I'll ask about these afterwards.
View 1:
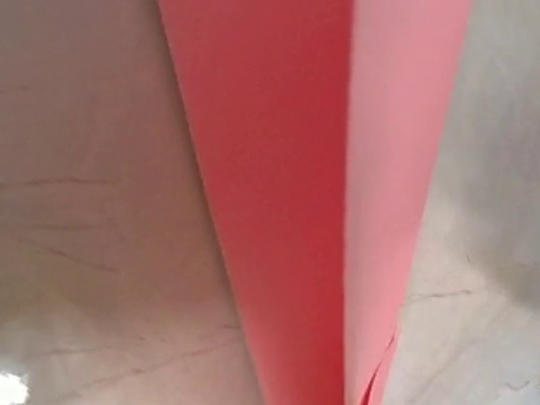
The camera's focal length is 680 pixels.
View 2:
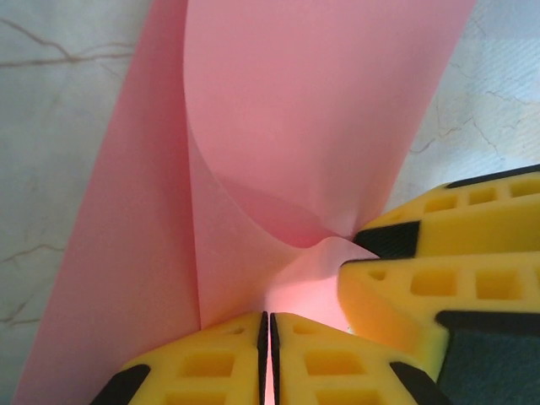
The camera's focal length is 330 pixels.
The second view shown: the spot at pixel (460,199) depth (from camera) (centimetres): 10.5
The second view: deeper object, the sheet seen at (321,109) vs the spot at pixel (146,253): sheet seen at (321,109)
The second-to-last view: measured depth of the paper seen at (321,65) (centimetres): 10.5
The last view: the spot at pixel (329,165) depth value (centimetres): 9.2
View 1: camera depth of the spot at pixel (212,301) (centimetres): 11.7
